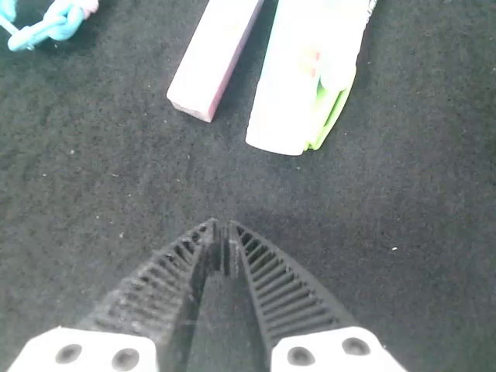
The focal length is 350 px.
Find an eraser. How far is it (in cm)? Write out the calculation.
Location: (217, 54)
Edges: (190, 42), (236, 62)
Size in pixels = √((236 − 190)² + (62 − 42)²) = 50 px
Actual size ≈ 2.0 cm
Depth = focal length × actual size / size in pixels = 350 × 2.0 / 50 = 14.0 cm
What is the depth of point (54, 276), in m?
0.146
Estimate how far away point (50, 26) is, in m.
0.145
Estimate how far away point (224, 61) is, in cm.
13.8
